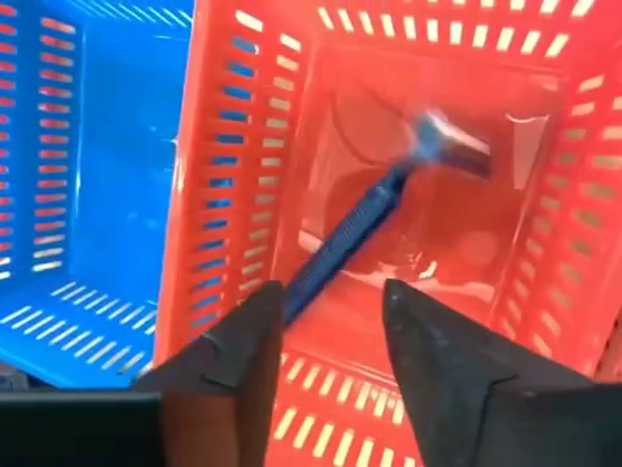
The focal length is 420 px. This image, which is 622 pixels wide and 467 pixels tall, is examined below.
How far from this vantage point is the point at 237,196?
0.470 ft

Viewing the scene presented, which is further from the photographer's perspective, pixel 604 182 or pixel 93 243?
pixel 93 243

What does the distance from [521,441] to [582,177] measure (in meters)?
0.089

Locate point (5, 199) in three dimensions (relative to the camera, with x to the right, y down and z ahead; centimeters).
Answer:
(-13.4, -1.5, 18.0)

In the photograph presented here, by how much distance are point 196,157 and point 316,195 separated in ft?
0.186

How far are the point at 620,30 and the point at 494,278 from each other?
0.081 metres

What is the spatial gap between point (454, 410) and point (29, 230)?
201 mm

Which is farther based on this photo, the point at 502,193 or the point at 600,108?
the point at 502,193

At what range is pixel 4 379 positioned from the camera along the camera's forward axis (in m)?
0.216

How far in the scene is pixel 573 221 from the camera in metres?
0.115

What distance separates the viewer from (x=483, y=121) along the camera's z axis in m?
0.142

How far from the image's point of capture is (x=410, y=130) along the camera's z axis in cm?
15.0

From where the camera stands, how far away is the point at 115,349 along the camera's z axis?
175 millimetres

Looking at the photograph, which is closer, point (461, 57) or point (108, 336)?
point (461, 57)

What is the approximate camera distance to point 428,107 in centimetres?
14.7

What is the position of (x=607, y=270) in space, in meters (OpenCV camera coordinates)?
(0.064, 0.008, 0.091)

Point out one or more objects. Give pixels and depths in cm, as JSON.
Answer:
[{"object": "thin blue-handled razor", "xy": [389, 196], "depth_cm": 15.3}]

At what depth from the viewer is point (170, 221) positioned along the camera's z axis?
4.89 inches
